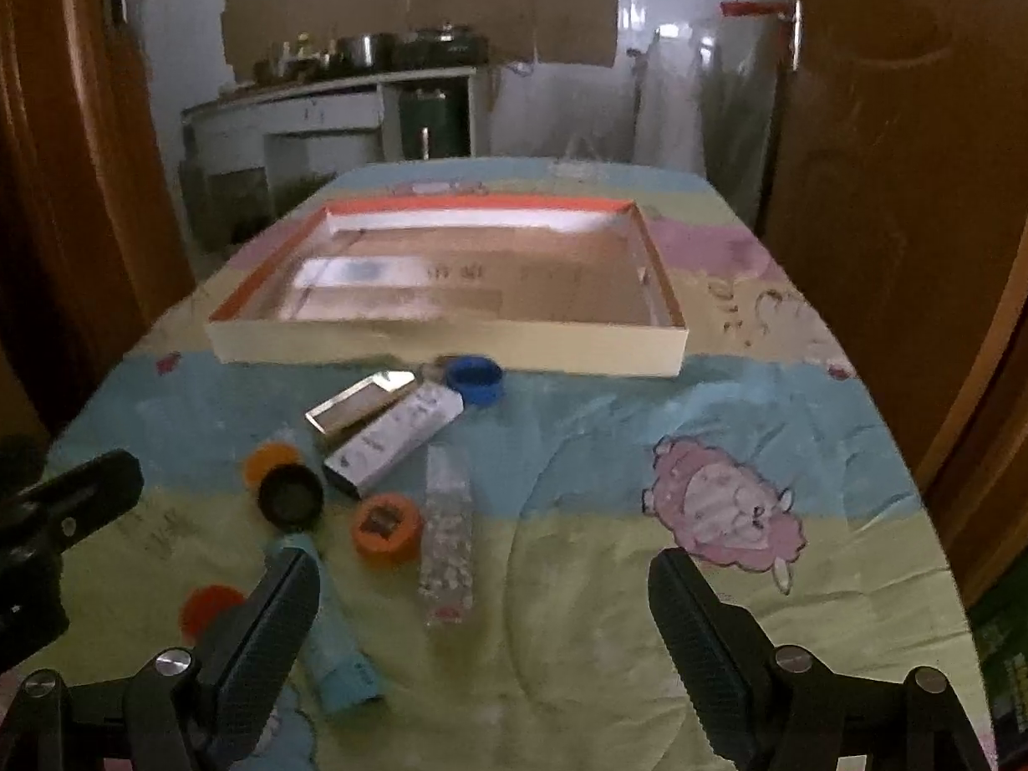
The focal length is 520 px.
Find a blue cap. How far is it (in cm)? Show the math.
Location: (475, 378)
Edges: (445, 381), (503, 381)
Size in pixels = 503 − 445 = 58 px
Actual size ≈ 3.1 cm
Distance from the camera = focal length × actual size / size in pixels = 520 × 3.1 / 58 = 27.8 cm
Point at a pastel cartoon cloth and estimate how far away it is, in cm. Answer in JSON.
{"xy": [707, 497], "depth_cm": 22.2}
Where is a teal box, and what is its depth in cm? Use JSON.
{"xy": [339, 660], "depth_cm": 16.1}
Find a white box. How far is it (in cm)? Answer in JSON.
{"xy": [394, 438], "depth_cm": 24.7}
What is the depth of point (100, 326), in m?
0.320
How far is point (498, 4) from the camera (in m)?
1.628
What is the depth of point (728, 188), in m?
1.473
